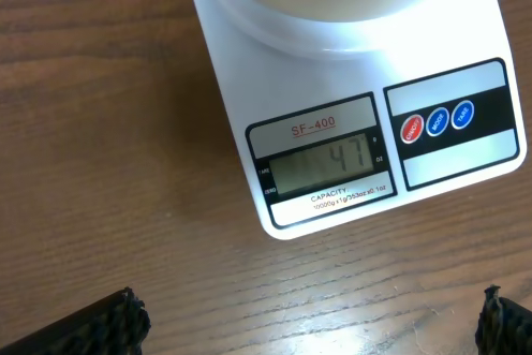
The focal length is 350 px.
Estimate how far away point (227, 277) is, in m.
0.191
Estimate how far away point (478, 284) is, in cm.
20.4
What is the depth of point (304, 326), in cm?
19.5
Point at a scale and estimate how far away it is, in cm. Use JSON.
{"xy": [372, 102], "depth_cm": 17.6}
